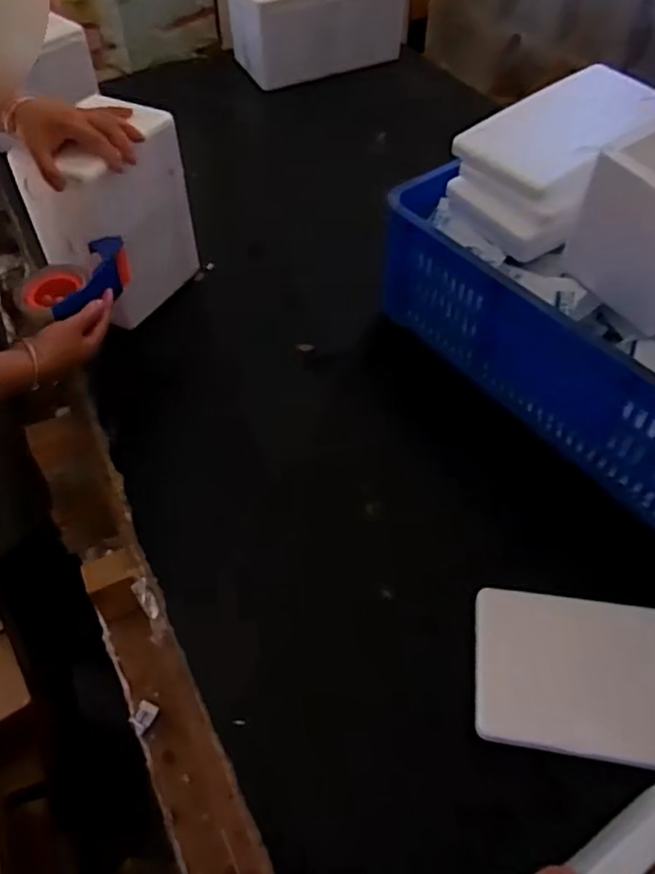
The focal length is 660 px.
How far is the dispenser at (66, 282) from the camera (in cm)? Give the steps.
Endpoints: (21, 302), (128, 259)
Physical span ≈ 14.4 cm
Span in pixels = √((128 − 21)² + (302 − 259)²) = 115 px
Depth = focal length × physical span / span in pixels = 660 × 14.4 / 115 = 82.6 cm
